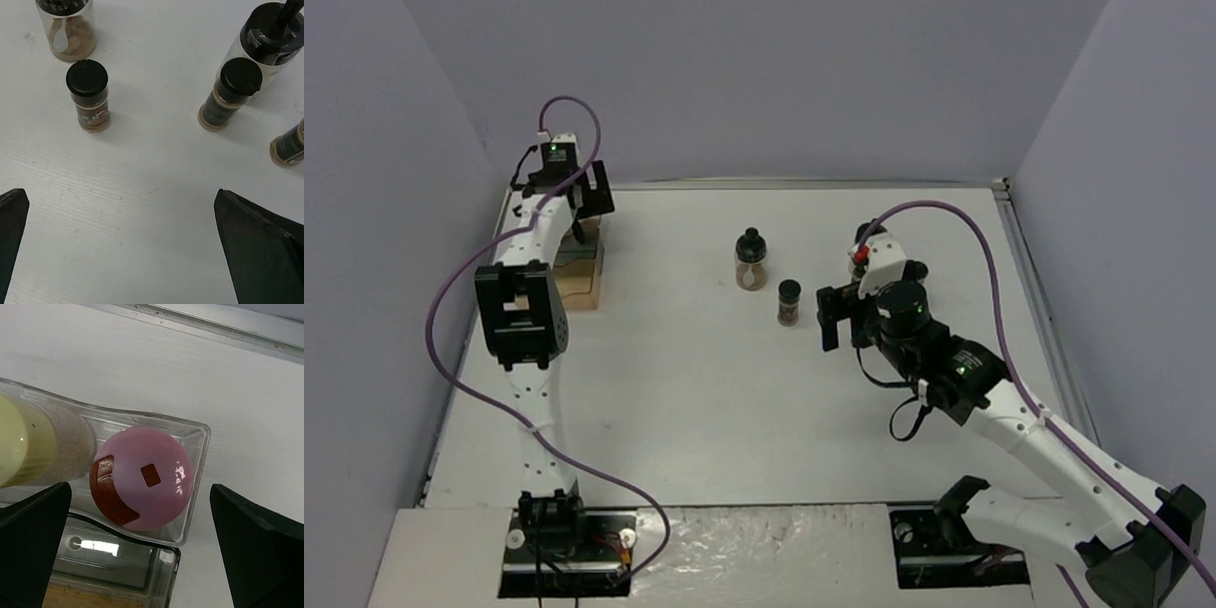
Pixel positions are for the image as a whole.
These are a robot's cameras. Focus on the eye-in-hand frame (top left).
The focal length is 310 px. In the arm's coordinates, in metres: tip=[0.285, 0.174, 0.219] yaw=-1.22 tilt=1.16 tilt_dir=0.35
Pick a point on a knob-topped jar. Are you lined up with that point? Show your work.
Knob-topped jar: at (64, 9)
Spot straight below the gripper: (120, 227)
Gap right in the picture ~ -0.059 m
Gap up in the picture ~ 0.221 m
Picture right, in the arm's axes = (cos(yaw), sin(yaw)) = (cos(-1.22), sin(-1.22)) = (0.344, -0.939)
Picture up, in the arm's axes = (-sin(yaw), cos(yaw)) = (0.939, 0.344)
Move = gap right * picture right + gap up * picture up = -0.059 * (0.344, -0.939) + 0.221 * (0.939, 0.344) = (0.187, 0.131) m
Goal = tip + move = (0.285, 0.174) + (0.187, 0.131) = (0.472, 0.305) m
Length of the move = sqrt(0.187**2 + 0.131**2) = 0.228 m
Lined up (within 0.02 m)? 0.228 >= 0.02, so no
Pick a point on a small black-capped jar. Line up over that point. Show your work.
Small black-capped jar: at (88, 97)
Spot straight below the gripper: (120, 227)
Gap right in the picture ~ -0.031 m
Gap up in the picture ~ 0.114 m
Picture right, in the arm's axes = (cos(yaw), sin(yaw)) = (cos(-1.22), sin(-1.22)) = (0.344, -0.939)
Picture up, in the arm's axes = (-sin(yaw), cos(yaw)) = (0.939, 0.344)
Move = gap right * picture right + gap up * picture up = -0.031 * (0.344, -0.939) + 0.114 * (0.939, 0.344) = (0.096, 0.068) m
Goal = tip + move = (0.285, 0.174) + (0.096, 0.068) = (0.381, 0.242) m
Length of the move = sqrt(0.096**2 + 0.068**2) = 0.118 m
Lined up before the move (within 0.02 m)? 0.118 >= 0.02, so no
